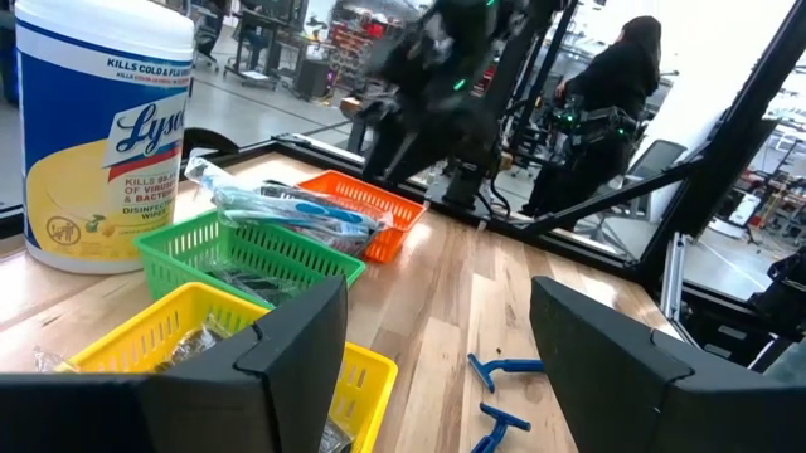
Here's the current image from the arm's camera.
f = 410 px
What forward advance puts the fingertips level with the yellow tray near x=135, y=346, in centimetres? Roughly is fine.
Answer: 10
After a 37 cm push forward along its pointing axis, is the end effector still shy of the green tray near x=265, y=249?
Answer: no
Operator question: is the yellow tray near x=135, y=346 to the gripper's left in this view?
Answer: yes
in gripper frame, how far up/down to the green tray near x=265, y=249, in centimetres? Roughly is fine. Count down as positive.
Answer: 10
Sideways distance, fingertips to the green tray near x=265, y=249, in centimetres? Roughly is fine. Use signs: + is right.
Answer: -15
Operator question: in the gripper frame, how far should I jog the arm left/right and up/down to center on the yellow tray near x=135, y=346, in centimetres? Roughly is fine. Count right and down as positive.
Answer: -17, 9
